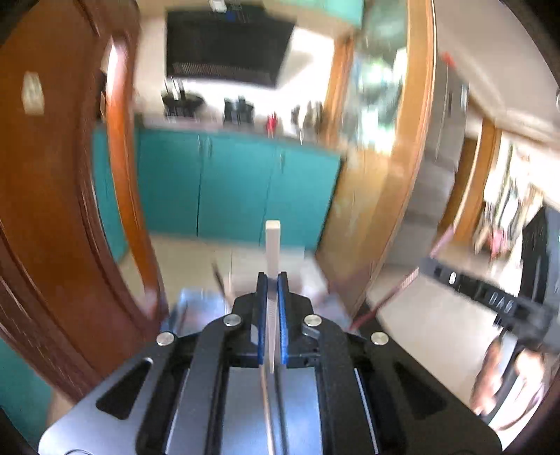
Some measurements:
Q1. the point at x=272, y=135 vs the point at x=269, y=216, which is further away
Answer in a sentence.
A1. The point at x=269, y=216 sits farther back.

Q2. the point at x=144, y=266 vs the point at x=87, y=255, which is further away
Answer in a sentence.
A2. The point at x=144, y=266 sits farther back.

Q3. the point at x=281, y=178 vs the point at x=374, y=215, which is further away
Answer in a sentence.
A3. The point at x=281, y=178 sits farther back.

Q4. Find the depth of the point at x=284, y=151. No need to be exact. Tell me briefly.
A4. Around 126 centimeters.

